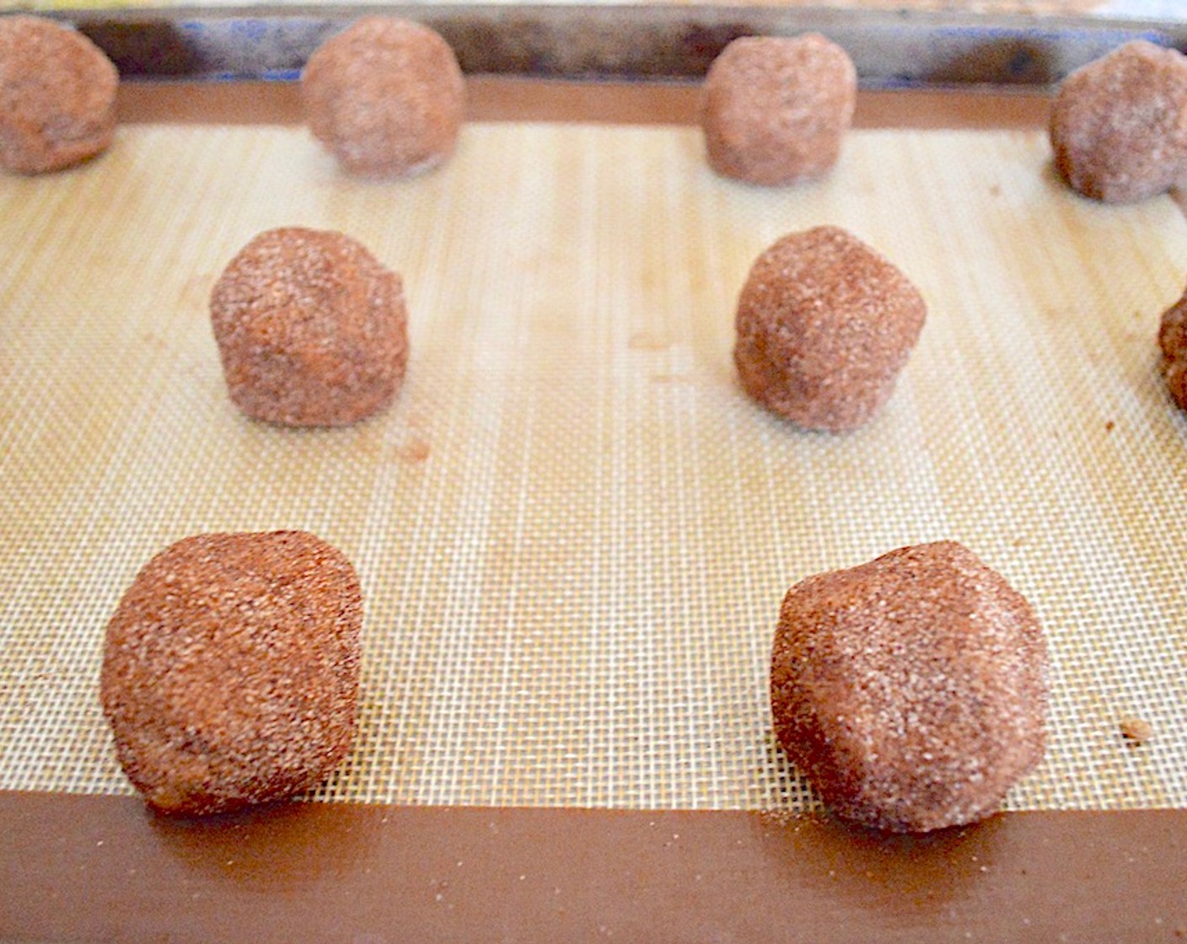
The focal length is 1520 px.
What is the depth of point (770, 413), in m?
0.245
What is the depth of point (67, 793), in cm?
19.8
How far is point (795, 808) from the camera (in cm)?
19.8
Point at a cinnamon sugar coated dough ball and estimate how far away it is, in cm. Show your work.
Position in the image: (235, 671)
Opposite edges: (162, 809), (306, 533)
Size in the image = √((306 - 162)² + (809 - 533)²) = 311 px
Actual size ≈ 3.9 cm
Distance from the camera = focal length · actual size / size in the image = 1520 · 3.9 / 311 = 19.1 cm
